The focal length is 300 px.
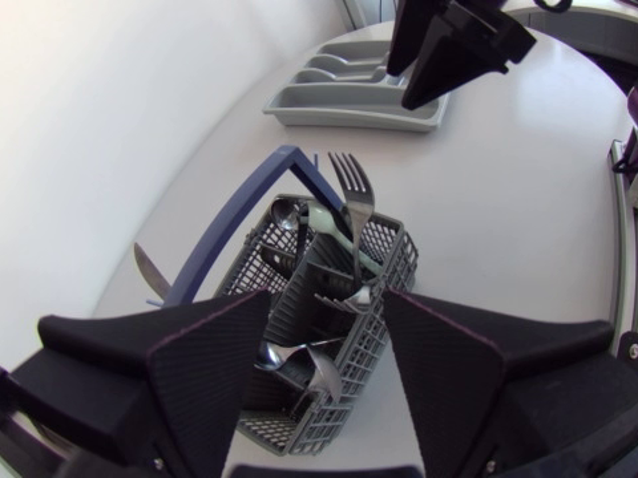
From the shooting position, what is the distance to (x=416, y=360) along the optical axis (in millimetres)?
78

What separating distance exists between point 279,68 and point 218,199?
508mm

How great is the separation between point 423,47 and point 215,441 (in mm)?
226

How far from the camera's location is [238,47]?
0.736m

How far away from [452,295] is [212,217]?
443 mm

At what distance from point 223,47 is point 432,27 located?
76.9 centimetres

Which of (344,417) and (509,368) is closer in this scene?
(509,368)

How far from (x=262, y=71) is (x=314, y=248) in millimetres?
802

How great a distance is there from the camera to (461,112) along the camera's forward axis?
1.437 feet

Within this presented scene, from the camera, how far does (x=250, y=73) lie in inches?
31.63

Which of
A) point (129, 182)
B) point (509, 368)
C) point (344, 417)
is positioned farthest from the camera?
point (129, 182)

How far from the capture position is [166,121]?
646 mm

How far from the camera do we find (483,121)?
410 mm

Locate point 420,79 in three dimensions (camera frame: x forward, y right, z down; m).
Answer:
(0.177, 0.070, -0.109)

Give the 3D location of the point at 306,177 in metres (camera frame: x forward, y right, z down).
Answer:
(0.231, -0.010, -0.048)

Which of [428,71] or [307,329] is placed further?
[307,329]

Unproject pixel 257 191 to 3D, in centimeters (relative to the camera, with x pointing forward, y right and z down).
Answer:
(19.2, -4.0, -3.1)

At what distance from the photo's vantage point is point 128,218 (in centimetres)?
63.2

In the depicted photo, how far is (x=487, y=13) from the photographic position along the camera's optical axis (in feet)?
0.377

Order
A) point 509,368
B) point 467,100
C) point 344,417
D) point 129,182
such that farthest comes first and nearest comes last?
point 129,182
point 467,100
point 344,417
point 509,368

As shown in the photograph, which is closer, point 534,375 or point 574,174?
point 534,375

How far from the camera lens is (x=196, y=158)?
71.0 centimetres

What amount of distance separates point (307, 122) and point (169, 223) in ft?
1.209
